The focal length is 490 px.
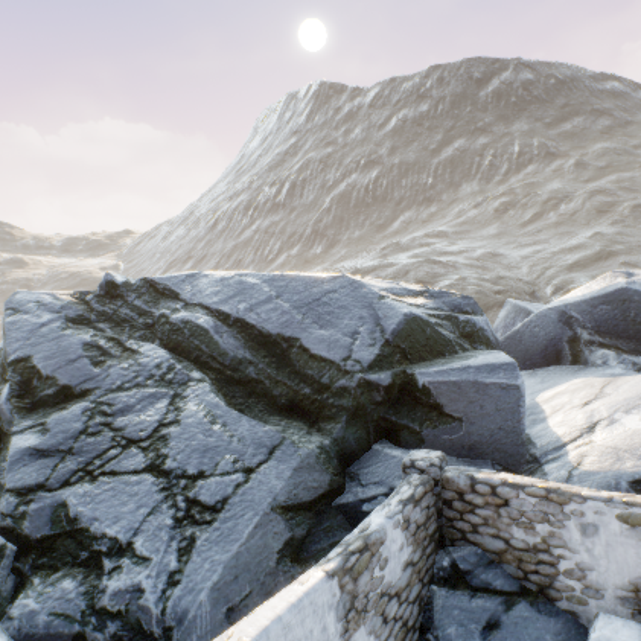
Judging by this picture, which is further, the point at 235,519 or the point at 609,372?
the point at 609,372

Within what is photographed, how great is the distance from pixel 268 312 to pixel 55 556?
7024 millimetres

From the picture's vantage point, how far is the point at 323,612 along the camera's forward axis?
20.2ft

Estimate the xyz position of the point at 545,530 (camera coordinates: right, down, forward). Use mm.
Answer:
(3711, 3458, 7728)

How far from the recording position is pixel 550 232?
48.0 metres

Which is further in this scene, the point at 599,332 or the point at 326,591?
the point at 599,332

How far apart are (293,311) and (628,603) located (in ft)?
30.8

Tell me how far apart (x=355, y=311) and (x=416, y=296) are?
109 inches

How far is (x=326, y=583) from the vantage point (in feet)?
20.4

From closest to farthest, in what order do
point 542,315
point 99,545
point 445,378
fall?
point 99,545
point 445,378
point 542,315

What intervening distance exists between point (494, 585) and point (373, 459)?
3.56 meters

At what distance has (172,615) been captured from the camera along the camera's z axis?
7.49m

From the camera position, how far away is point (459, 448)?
1080 centimetres

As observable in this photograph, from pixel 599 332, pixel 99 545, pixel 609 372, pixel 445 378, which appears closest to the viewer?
pixel 99 545

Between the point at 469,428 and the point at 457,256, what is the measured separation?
121 ft

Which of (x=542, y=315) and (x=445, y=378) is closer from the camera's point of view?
(x=445, y=378)

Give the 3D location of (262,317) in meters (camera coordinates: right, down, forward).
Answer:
(-1.51, -0.06, 13.10)

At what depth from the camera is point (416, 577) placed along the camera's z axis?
805 centimetres

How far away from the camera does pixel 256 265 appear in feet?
265

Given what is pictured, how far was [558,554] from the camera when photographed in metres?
7.67

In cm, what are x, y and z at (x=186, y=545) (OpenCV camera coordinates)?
(-220, 376, 817)

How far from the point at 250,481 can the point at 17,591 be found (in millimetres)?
4675

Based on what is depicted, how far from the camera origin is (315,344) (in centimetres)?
1216
